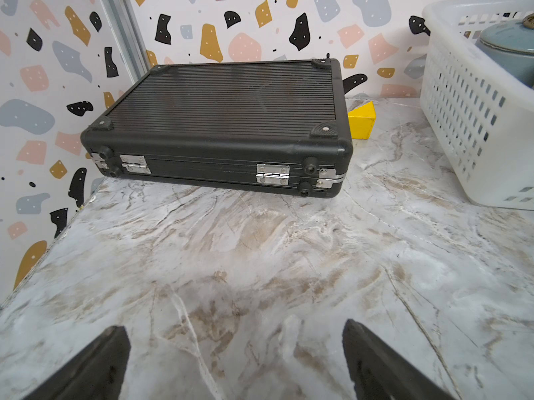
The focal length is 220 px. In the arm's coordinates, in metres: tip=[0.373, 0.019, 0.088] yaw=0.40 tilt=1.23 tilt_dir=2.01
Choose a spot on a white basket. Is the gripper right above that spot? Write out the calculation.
White basket: pixel (494, 121)
Spot straight below the gripper: (248, 371)
Gap right in the picture ~ 0.205 m
Gap up in the picture ~ 0.141 m
Picture right, in the arm's axes = (cos(yaw), sin(yaw)) = (cos(0.40), sin(0.40)) = (0.921, 0.389)
Picture up, in the arm's axes = (-sin(yaw), cos(yaw)) = (-0.389, 0.921)
Move = gap right * picture right + gap up * picture up = 0.205 * (0.921, 0.389) + 0.141 * (-0.389, 0.921) = (0.134, 0.210) m
New position = tip + move = (0.373, 0.019) + (0.134, 0.210) = (0.507, 0.229) m
Length of the move = sqrt(0.134**2 + 0.210**2) = 0.249 m
Lined up (within 0.02 m)? 0.249 >= 0.02, so no
